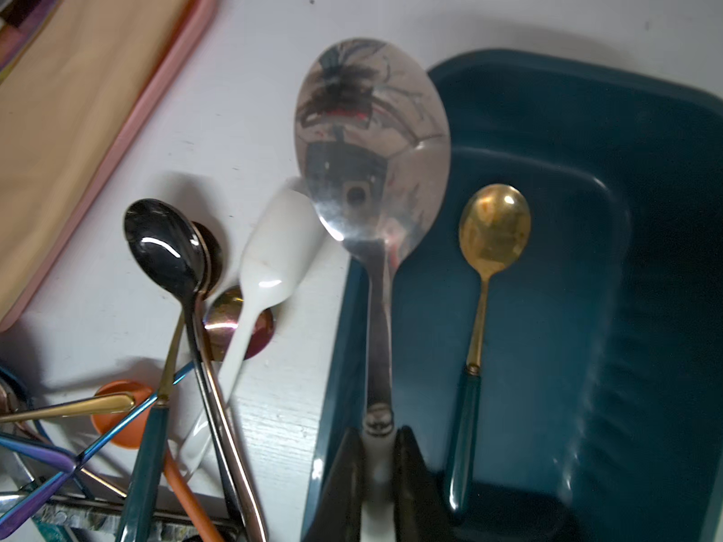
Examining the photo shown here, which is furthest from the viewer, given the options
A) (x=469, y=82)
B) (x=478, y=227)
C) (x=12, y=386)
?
(x=12, y=386)

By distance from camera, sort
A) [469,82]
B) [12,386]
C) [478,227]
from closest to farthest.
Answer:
[469,82], [478,227], [12,386]

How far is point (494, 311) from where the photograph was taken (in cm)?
17.7

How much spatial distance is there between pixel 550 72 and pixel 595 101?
0.091 ft

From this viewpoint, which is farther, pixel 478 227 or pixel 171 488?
pixel 171 488

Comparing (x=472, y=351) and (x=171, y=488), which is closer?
(x=472, y=351)

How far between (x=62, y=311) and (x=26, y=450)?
74 mm

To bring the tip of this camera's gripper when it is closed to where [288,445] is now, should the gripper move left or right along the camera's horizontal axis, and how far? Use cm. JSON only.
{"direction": "left", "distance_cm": 4.9}

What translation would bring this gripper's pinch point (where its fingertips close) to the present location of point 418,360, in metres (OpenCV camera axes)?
(0.030, 0.000, 0.085)

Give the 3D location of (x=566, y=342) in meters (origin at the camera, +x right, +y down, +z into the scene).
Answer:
(0.122, 0.039, 0.176)

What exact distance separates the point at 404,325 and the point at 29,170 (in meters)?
0.233

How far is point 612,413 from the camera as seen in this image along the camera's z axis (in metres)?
0.168

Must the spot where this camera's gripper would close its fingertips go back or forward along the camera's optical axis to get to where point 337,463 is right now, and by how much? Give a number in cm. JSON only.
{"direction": "back", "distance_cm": 2.3}

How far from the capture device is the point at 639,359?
16.1 centimetres

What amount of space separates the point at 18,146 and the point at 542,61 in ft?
0.909

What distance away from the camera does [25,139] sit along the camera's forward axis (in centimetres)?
18.3

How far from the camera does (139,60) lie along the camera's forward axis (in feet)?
0.568

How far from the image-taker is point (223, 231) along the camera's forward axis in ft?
0.614

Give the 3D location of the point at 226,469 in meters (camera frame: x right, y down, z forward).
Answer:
(-0.083, 0.114, 0.190)

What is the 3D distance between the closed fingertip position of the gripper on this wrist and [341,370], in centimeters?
3.3

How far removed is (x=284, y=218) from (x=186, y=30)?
0.351 feet

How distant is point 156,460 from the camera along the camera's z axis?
17.7 cm

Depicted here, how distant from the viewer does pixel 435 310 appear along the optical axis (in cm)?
17.9

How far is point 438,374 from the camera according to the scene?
7.09 inches

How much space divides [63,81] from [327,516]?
0.829 ft

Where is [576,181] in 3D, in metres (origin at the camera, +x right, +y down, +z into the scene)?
(0.125, -0.048, 0.172)
